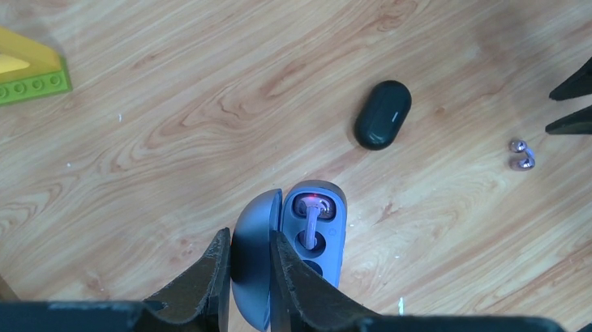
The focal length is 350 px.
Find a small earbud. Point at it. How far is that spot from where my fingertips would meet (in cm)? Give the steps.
Where the fingertips would meet: pixel (251, 238), depth ≈ 14.9 cm
Small earbud: pixel (520, 163), depth ≈ 33.5 cm
Ahead = object depth − fingertip depth = 33.5 − 14.9 = 18.6 cm
Right of the fingertips ≈ 25.8 cm
Down from the fingertips ≈ -5.0 cm
Total distance = √(ahead² + right² + down²) = √(18.6² + 25.8² + (-5.0)²) = 32.2 cm
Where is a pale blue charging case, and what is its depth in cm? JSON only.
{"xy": [267, 216], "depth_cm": 14.0}
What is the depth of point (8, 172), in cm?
31.9
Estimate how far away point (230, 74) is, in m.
0.328
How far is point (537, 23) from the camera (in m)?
0.342
